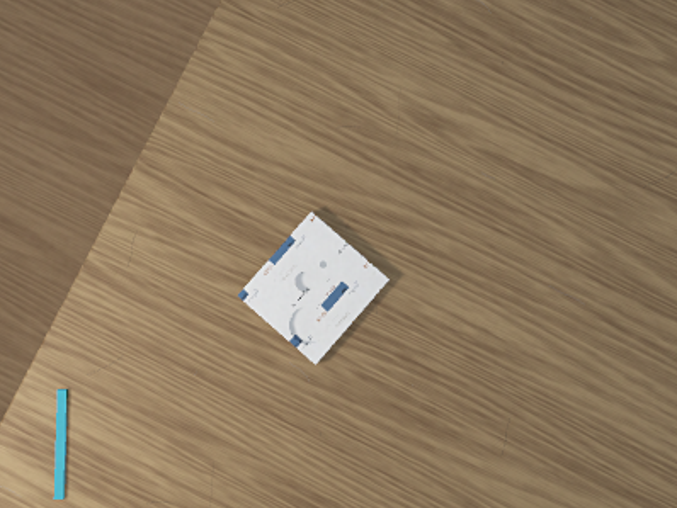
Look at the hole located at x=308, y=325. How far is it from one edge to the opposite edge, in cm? 3.5 cm
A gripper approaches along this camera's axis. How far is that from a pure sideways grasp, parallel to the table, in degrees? 88°
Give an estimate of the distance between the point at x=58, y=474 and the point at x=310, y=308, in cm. 27.8 cm
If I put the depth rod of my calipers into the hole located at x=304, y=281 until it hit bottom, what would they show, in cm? 0.5 cm
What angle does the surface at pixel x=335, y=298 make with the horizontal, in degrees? 0°
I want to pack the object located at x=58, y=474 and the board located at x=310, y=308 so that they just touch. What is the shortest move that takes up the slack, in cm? 18.1 cm
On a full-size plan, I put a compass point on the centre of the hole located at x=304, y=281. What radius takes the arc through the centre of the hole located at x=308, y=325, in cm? 4.0 cm
